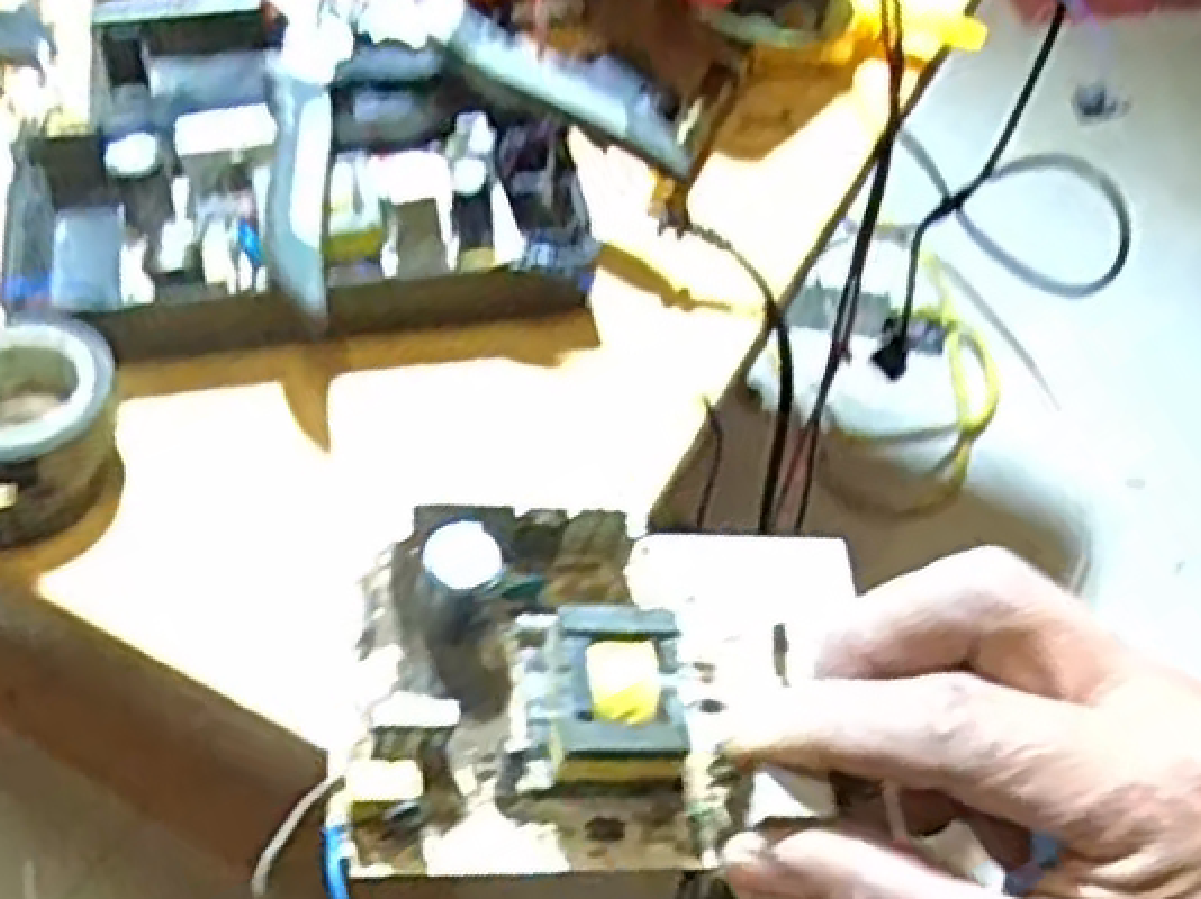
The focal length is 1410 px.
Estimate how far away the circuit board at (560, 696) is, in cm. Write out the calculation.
Edge pixels: (327, 809), (831, 809)
Real span ≈ 11.2 cm
Span in the image = 831 - 327 = 504 px
Depth = focal length · real span / span in the image = 1410 · 11.2 / 504 = 31.3 cm
